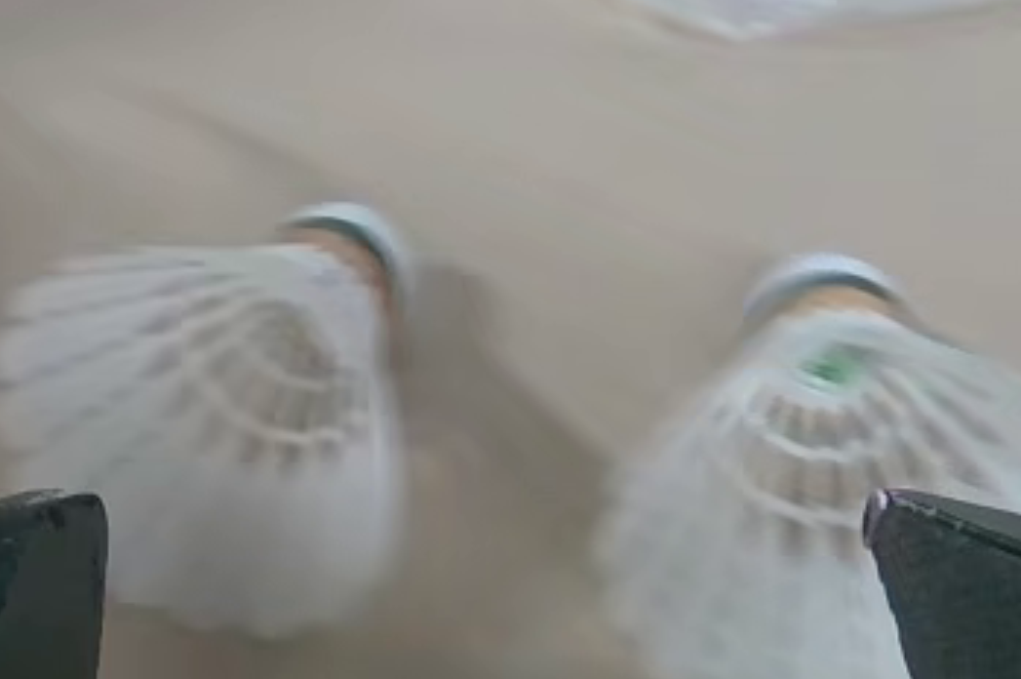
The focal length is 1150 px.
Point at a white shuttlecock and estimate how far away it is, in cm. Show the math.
Position in the image: (203, 387)
Edges: (181, 250), (267, 636)
Size in pixels = √((267 - 181)² + (636 - 250)²) = 395 px
True size ≈ 6.5 cm
Depth = focal length × true size / size in pixels = 1150 × 6.5 / 395 = 18.9 cm
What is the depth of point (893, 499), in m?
0.101
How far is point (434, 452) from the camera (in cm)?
19.6
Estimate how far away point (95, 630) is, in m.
0.097
